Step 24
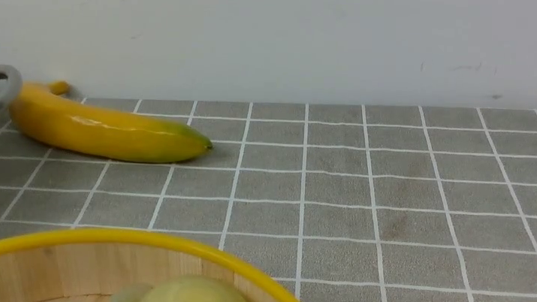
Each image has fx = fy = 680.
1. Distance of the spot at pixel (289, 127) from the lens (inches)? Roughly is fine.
22 inches
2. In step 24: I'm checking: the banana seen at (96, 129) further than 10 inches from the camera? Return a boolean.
true
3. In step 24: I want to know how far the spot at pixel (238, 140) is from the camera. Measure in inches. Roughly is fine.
21 inches
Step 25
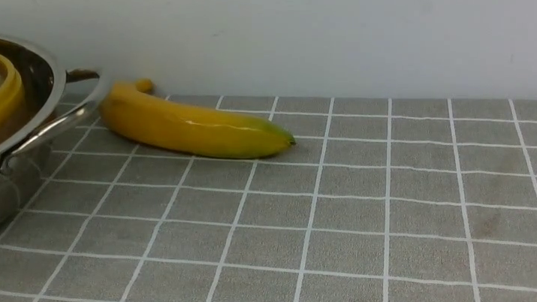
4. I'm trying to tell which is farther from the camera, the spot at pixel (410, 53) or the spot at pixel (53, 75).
the spot at pixel (410, 53)
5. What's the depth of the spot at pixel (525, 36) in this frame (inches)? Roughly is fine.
22 inches
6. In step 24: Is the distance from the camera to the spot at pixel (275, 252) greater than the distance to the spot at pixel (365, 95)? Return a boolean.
false
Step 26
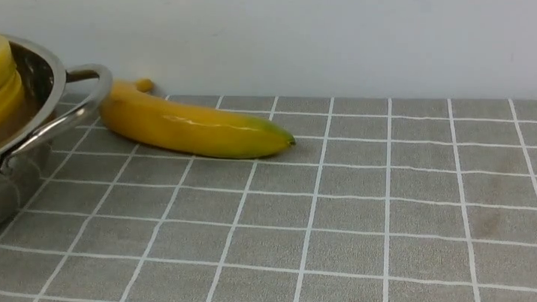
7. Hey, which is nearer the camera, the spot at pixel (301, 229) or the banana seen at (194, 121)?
the spot at pixel (301, 229)
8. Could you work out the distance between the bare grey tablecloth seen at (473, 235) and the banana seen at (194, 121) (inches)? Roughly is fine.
8 inches
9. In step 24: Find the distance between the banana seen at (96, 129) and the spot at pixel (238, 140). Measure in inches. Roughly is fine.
4 inches
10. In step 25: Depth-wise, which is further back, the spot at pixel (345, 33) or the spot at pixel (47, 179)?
the spot at pixel (345, 33)
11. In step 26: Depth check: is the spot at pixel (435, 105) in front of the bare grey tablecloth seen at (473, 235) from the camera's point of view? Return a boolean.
false
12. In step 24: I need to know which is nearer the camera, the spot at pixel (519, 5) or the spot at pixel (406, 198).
the spot at pixel (406, 198)
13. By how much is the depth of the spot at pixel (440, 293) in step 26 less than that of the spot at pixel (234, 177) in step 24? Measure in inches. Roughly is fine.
5 inches
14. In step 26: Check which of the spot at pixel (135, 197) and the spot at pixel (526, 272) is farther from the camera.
the spot at pixel (135, 197)
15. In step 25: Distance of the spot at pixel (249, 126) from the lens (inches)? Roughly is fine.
20 inches
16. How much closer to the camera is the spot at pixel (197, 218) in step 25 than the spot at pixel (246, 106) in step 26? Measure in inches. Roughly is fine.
6 inches
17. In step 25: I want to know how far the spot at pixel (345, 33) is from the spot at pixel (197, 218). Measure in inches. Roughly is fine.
9 inches
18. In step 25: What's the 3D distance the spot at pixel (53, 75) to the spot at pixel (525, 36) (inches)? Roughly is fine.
14 inches
